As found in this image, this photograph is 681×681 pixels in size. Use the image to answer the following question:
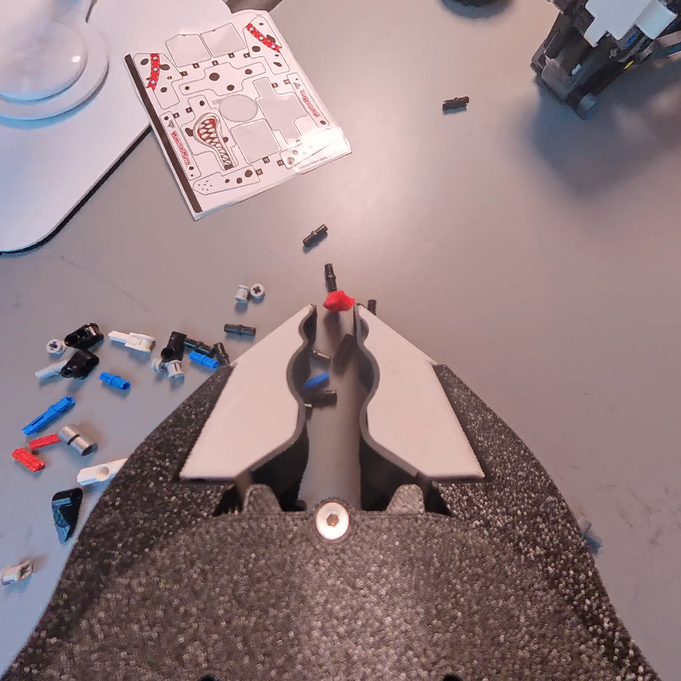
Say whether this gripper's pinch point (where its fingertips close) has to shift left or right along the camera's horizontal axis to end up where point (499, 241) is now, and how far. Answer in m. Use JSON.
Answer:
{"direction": "right", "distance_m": 0.094}

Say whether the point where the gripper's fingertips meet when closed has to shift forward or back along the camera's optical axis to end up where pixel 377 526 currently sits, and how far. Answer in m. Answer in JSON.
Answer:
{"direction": "back", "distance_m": 0.101}

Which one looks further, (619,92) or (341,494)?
(619,92)

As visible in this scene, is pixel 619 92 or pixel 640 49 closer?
pixel 640 49

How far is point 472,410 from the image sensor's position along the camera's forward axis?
0.263ft

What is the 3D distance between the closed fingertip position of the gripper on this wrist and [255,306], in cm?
4.8

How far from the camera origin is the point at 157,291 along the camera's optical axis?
0.16m

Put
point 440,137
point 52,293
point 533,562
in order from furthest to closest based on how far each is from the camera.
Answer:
point 440,137 → point 52,293 → point 533,562

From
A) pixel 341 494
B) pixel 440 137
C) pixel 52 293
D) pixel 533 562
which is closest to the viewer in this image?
pixel 533 562

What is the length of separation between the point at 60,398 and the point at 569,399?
0.27m

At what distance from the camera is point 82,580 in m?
0.05

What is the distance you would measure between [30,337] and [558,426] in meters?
0.28

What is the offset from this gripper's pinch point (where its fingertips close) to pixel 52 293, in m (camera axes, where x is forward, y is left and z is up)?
(0.008, 0.162, 0.012)

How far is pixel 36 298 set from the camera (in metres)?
0.16

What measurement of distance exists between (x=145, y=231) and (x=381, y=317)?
14.8cm

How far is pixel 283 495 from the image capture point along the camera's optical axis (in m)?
0.14

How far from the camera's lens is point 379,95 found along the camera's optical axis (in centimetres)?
19.1

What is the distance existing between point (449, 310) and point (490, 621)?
13.8 centimetres

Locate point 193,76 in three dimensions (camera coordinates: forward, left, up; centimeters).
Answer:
(18.7, 9.6, 17.3)

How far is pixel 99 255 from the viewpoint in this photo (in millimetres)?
166

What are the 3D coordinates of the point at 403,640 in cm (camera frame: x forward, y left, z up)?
(4.0, -0.9, -4.2)

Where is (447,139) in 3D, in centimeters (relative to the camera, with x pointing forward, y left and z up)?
(18.3, -6.8, 12.9)

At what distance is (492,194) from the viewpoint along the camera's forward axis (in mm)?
175

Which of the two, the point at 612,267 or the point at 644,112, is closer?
the point at 612,267

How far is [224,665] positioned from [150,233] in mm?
194

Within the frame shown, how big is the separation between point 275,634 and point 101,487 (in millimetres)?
150

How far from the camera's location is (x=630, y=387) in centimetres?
15.0
